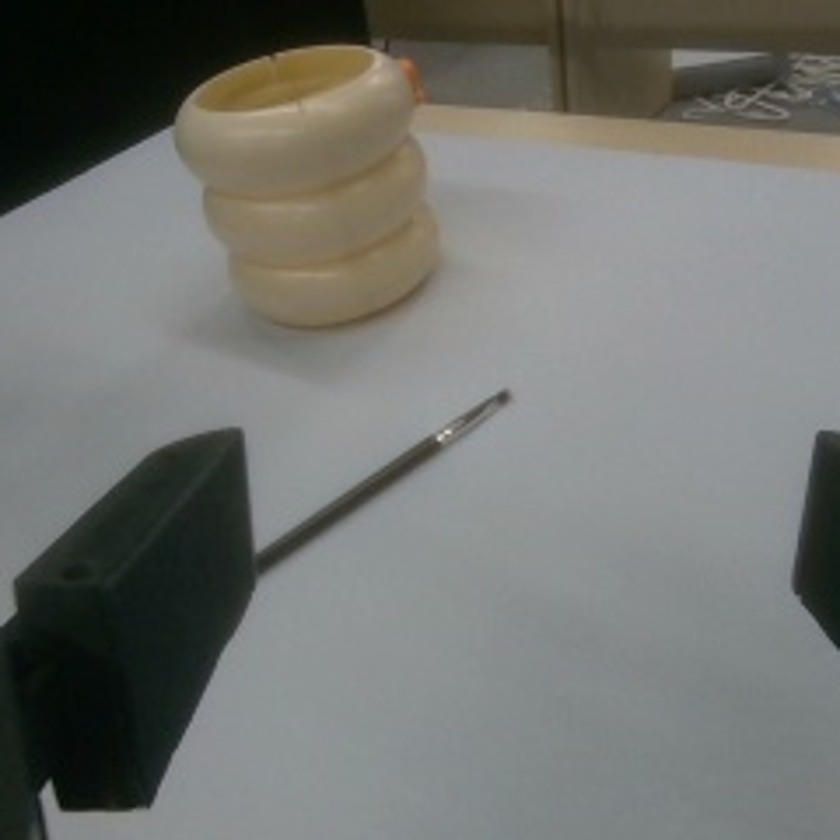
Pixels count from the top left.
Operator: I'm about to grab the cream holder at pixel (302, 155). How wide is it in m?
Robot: 0.095
